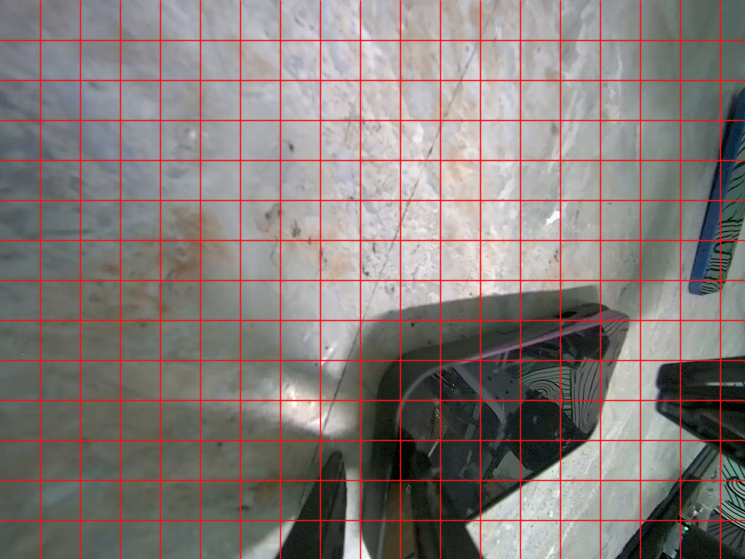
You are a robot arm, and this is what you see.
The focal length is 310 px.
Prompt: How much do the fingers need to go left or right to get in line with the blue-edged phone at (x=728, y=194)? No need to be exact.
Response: 27 centimeters to the right.

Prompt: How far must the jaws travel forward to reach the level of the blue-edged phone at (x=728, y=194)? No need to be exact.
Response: 18 centimeters.

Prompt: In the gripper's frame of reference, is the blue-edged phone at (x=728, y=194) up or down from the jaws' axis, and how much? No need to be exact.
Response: 4 centimeters up.

